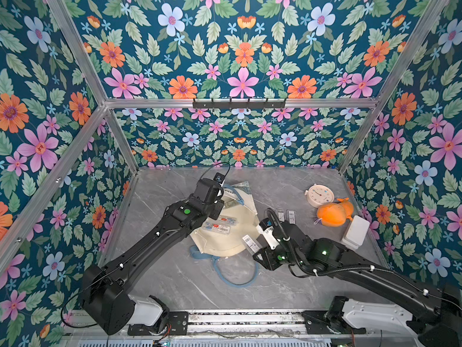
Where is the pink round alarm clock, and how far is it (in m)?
(316, 195), 1.081 m
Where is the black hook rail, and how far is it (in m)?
(229, 105), 0.935 m
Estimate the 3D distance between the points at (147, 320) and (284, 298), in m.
0.48
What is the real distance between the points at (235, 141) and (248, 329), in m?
0.83
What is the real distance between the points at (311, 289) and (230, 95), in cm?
85.5
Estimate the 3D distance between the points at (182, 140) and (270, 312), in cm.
86.9
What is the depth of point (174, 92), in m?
0.93
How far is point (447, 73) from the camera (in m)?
0.67
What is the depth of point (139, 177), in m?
1.23
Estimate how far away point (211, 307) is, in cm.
79.7
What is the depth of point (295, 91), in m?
0.92
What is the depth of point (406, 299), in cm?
43.4
